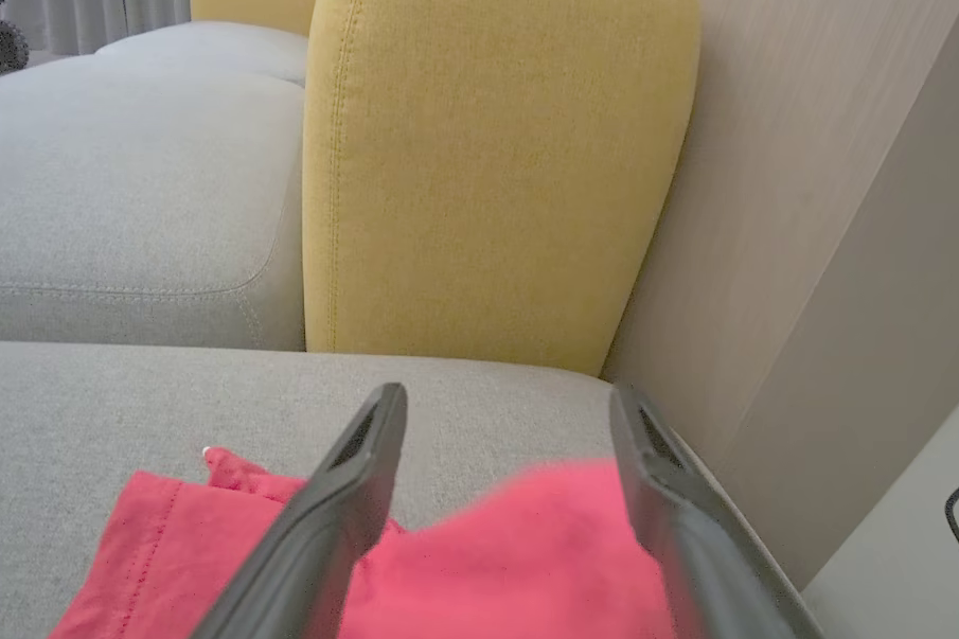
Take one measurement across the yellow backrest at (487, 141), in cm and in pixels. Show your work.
Physical span: about 29.4 cm
Edges: (306, 126), (676, 157)
Span in the image = sqrt((676 - 306)^2 + (157 - 126)^2) = 371 px
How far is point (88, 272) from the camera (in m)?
0.435
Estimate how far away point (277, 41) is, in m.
1.863
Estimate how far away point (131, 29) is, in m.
2.710
